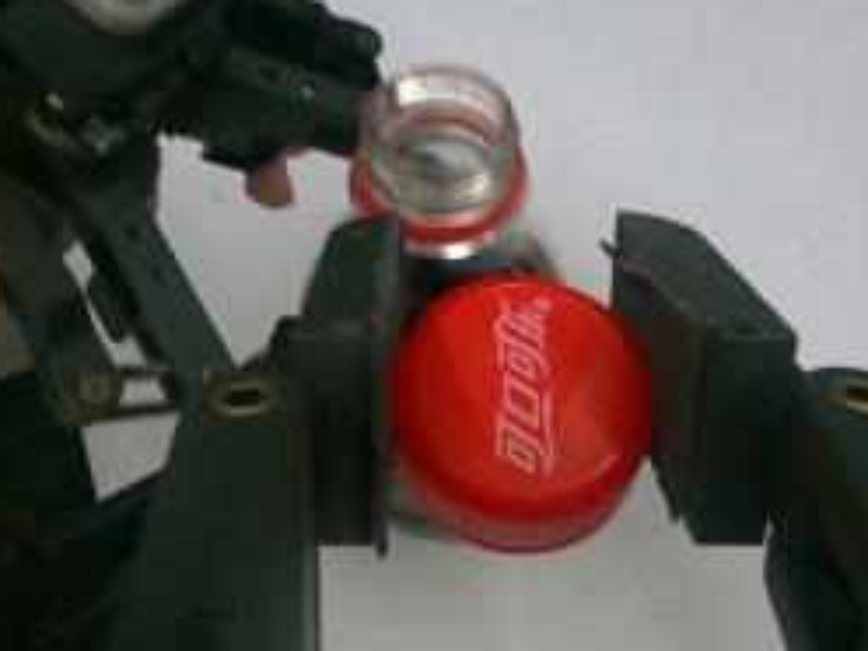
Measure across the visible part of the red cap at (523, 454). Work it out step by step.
True size ~ 3.0 cm
Endpoints: (523, 278), (523, 551)
Size in the image = 551 - 278 = 273 px
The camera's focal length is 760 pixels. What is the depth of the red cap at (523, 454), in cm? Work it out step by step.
Distance = focal length * true size / size in the image = 760 * 3.0 / 273 = 8.4 cm
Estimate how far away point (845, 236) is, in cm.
34.0
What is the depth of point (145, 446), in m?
0.297
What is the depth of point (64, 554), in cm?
6.1
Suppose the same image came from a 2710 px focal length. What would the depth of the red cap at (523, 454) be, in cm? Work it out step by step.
Distance = focal length * true size / size in the image = 2710 * 3.0 / 273 = 29.8 cm
